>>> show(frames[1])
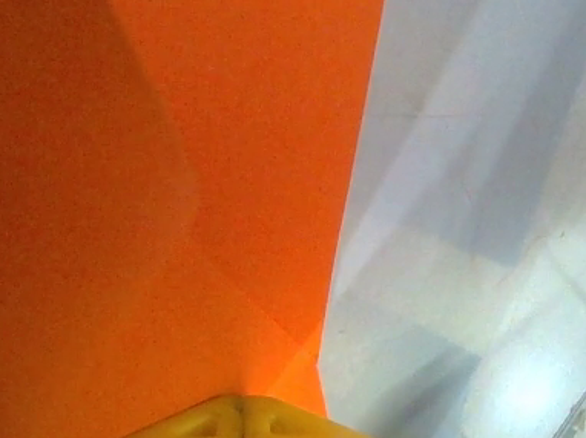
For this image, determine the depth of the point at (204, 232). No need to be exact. About 0.07 m from the camera.
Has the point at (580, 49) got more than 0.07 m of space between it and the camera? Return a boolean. True
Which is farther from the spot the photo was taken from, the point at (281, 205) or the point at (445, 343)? My answer is the point at (445, 343).
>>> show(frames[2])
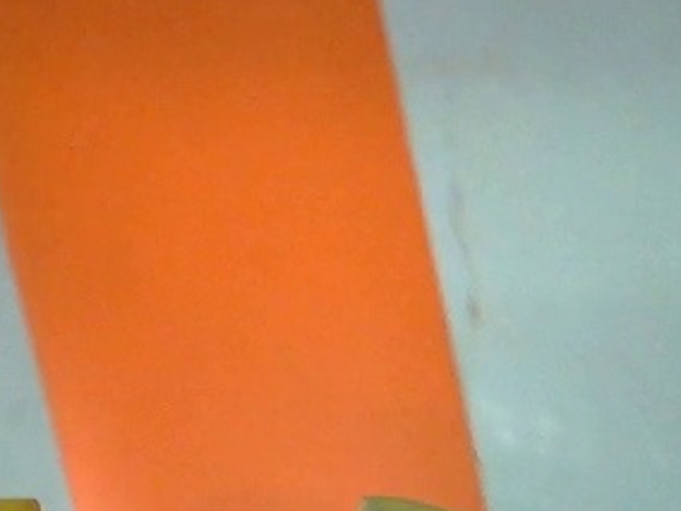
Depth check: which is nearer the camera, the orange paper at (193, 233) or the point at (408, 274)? The point at (408, 274) is closer.
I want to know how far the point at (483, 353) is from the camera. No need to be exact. I'd say 0.14 m.
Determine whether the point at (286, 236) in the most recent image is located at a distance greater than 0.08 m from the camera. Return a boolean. True
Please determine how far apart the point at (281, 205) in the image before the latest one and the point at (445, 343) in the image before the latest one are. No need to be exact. Estimated: 0.11 m.
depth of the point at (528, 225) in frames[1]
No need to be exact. Somewhere near 0.20 m.
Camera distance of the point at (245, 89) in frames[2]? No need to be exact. The point at (245, 89) in frames[2] sits about 0.15 m away.
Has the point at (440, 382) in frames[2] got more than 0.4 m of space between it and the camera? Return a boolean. False
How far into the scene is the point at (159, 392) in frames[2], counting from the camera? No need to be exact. I'd say 0.18 m.
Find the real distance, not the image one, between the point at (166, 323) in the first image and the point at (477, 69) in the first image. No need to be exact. About 0.08 m apart.
